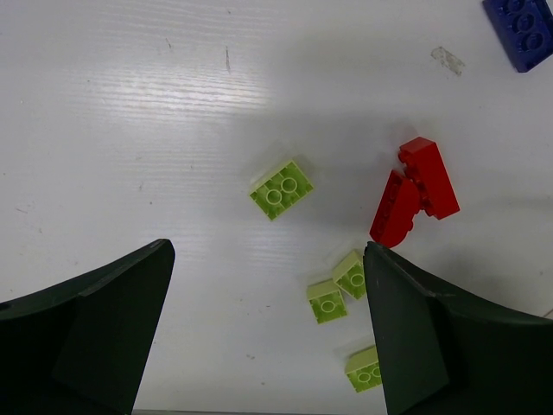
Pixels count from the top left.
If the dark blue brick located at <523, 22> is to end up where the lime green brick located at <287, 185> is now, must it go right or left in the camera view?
Left.
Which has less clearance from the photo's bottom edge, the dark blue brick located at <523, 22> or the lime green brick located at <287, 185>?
The lime green brick.
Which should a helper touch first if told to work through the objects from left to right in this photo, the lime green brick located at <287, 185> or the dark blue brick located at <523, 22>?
The lime green brick.
